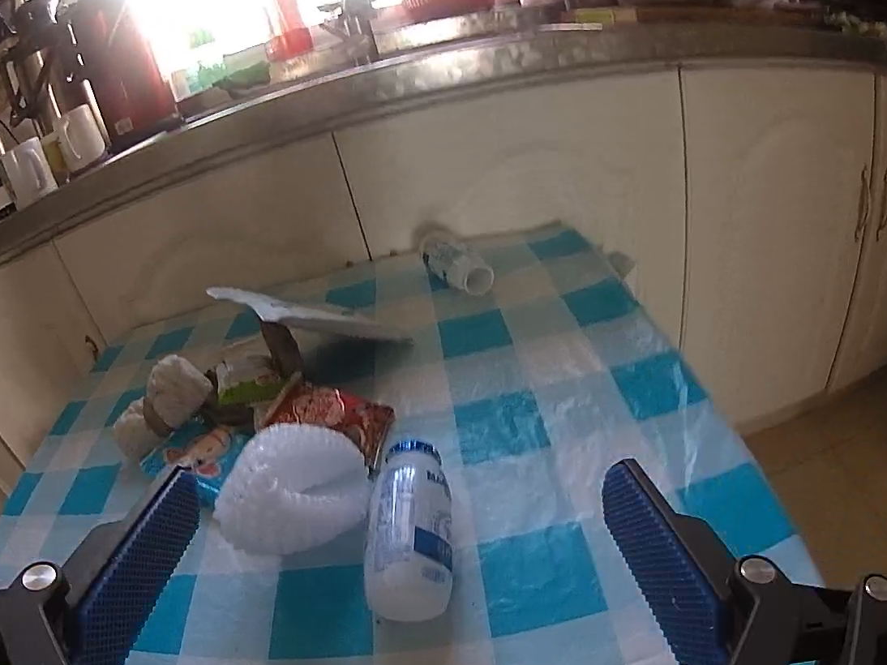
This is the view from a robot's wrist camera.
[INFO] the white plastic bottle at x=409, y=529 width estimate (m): 0.04
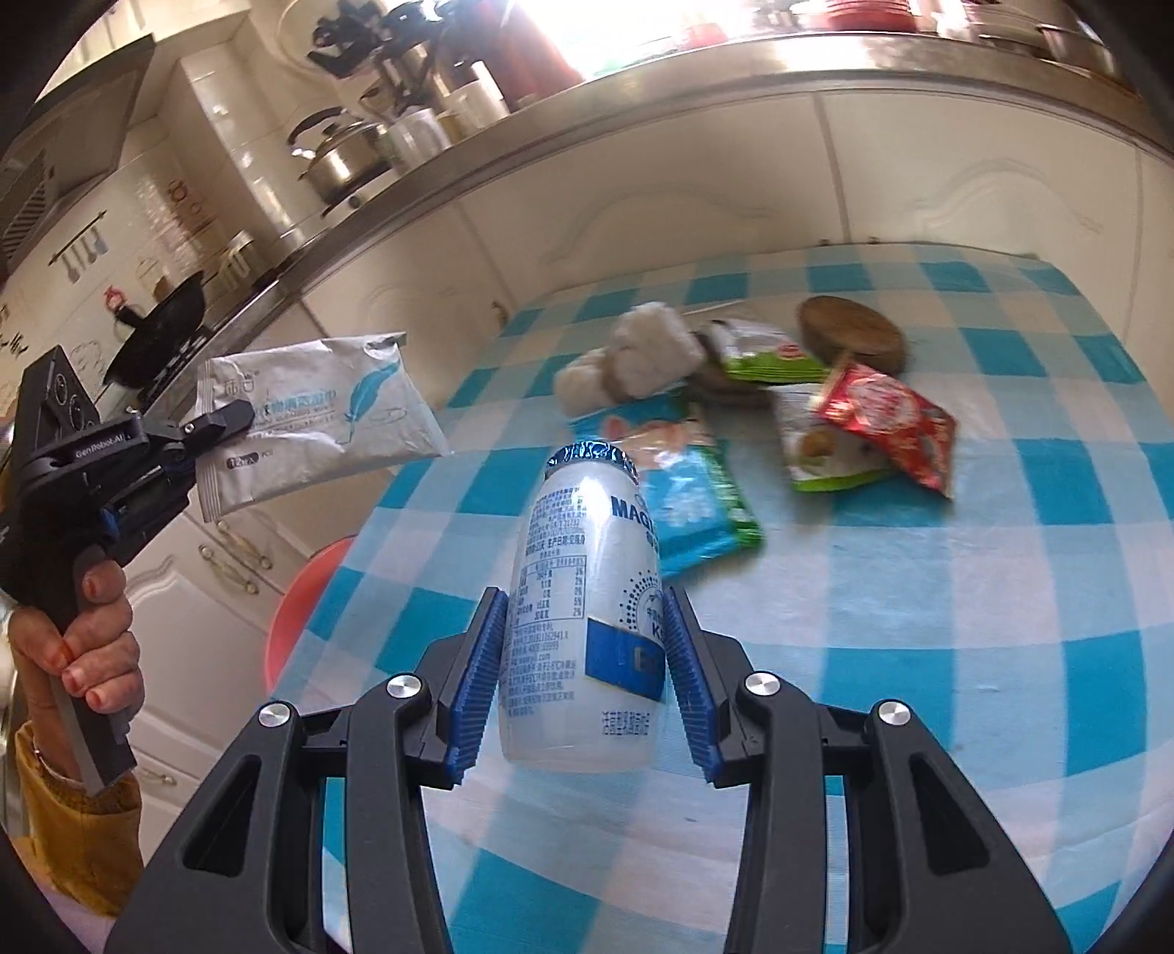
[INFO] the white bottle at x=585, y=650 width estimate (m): 0.04
